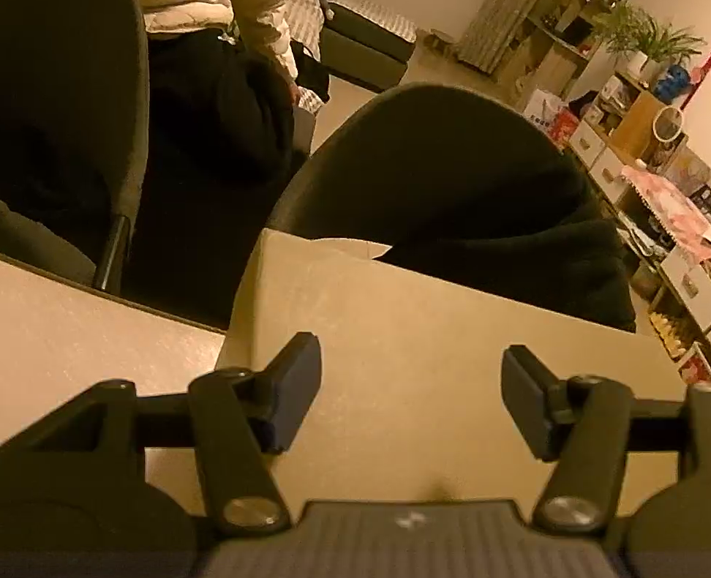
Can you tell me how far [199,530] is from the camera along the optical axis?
0.205 ft

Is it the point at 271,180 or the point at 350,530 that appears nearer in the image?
the point at 350,530

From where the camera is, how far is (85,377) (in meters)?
0.259

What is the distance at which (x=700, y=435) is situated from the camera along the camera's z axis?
0.237 feet

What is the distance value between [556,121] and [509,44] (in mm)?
1148

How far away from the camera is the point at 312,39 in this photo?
6.977ft

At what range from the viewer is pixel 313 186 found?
634 millimetres

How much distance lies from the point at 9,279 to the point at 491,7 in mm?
4636

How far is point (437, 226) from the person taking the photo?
733 mm

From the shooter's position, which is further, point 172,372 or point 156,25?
point 156,25

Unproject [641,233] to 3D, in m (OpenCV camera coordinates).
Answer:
(1.471, -0.263, 2.537)

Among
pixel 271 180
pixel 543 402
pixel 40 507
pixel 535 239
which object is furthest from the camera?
pixel 271 180

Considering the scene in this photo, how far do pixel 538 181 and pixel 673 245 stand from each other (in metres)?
2.068

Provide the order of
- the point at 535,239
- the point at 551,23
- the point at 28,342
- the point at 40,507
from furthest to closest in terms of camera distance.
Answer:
the point at 551,23, the point at 535,239, the point at 28,342, the point at 40,507

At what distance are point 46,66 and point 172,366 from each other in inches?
18.10

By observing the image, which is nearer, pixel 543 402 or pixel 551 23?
pixel 543 402

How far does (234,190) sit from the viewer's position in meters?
0.834

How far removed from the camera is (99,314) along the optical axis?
0.291 meters

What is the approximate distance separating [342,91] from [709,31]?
224.7cm

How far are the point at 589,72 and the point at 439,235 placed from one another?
11.347ft

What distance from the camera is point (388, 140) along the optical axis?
26.57 inches

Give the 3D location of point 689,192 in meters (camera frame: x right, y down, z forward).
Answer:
(1.777, -0.487, 2.489)

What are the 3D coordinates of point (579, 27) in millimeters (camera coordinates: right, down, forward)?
(1834, -2148, 3863)
